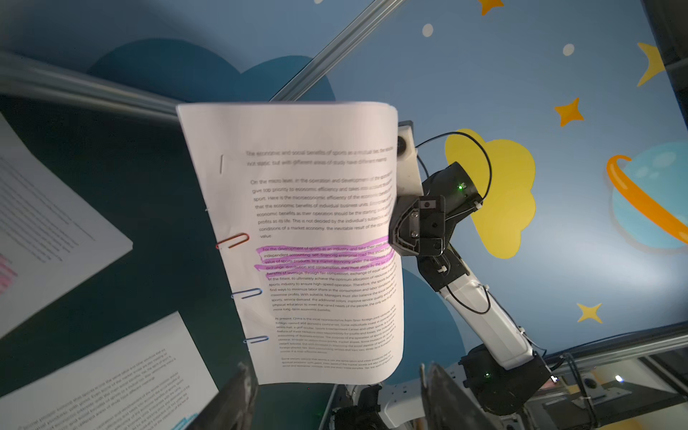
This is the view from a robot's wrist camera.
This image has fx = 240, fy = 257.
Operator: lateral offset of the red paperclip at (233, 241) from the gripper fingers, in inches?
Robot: left by 4 in
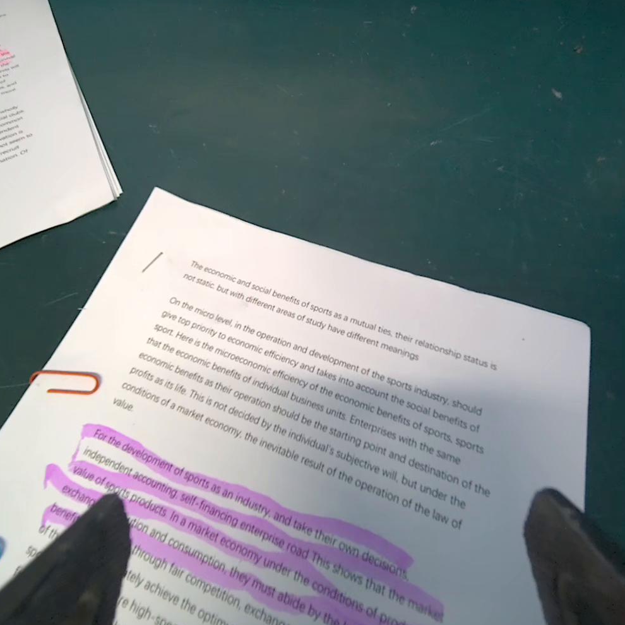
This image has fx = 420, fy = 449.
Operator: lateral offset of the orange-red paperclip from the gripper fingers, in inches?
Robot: left by 4 in
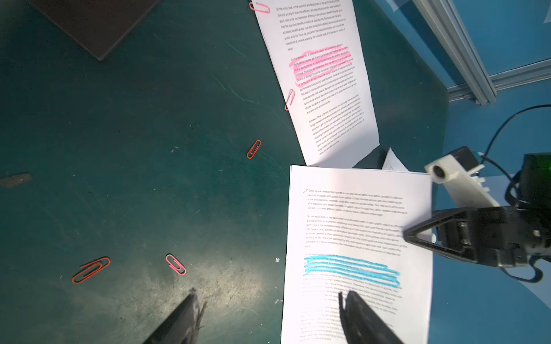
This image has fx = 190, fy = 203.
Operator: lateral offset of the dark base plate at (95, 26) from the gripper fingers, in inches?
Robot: left by 6 in
